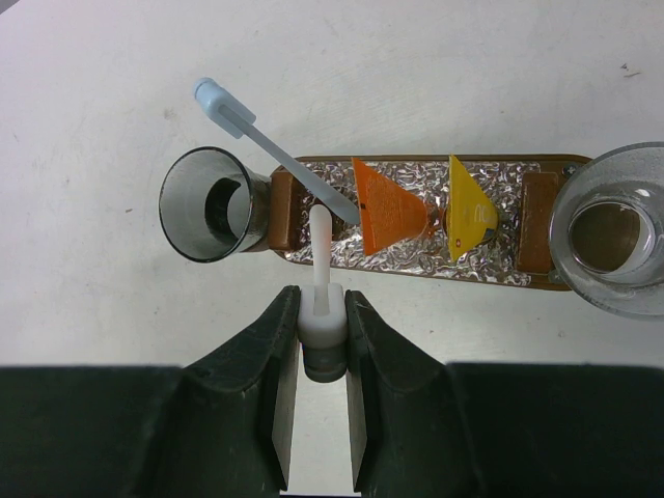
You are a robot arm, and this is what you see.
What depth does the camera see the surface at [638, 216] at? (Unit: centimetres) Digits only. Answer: 27.5
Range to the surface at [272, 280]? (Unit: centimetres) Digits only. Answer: 42.6
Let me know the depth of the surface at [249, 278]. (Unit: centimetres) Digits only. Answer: 43.8
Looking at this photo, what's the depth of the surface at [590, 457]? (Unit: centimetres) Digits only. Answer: 2.9
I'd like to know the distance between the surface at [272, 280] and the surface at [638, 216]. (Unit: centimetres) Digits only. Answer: 31.5
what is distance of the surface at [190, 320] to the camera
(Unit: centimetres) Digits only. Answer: 47.1
